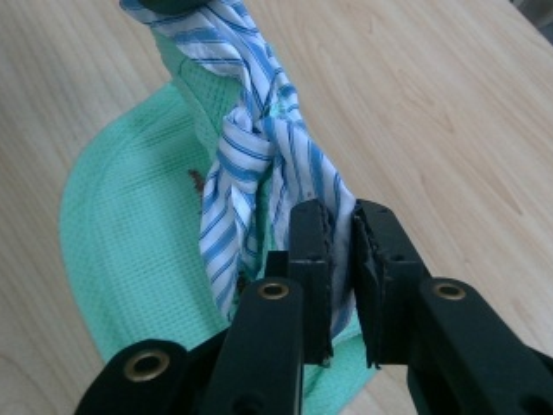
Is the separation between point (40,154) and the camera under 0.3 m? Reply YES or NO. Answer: YES
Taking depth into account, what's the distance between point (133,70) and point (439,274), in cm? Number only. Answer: 20.7
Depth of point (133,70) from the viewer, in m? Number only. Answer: 0.219
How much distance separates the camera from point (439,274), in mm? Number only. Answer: 203
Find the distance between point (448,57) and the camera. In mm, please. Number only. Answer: 289
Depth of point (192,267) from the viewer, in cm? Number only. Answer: 17.5
